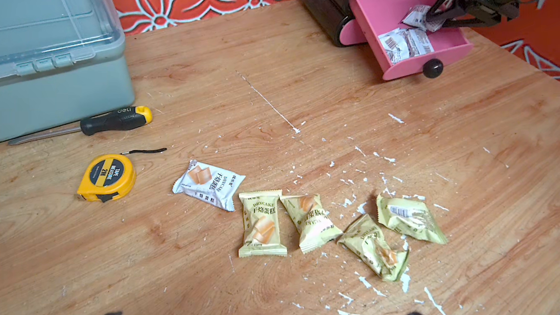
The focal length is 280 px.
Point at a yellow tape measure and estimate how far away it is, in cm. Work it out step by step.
Pixel: (109, 179)
Opposite edges: (119, 154), (125, 195)
Size in pixels = sqrt((125 - 119)^2 + (195 - 154)^2) = 41 px
True size: about 5.3 cm
Distance from the camera = focal length * true size / size in pixels = 280 * 5.3 / 41 = 36.2 cm
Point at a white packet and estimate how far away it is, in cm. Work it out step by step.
Pixel: (211, 184)
Opposite edges: (182, 175), (235, 193)
Size in pixels = sqrt((235 - 182)^2 + (193 - 175)^2) = 56 px
True size: about 7.3 cm
Distance from the camera = focal length * true size / size in pixels = 280 * 7.3 / 56 = 36.5 cm
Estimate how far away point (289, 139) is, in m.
0.424
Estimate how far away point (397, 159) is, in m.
0.410
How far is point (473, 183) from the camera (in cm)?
39.1
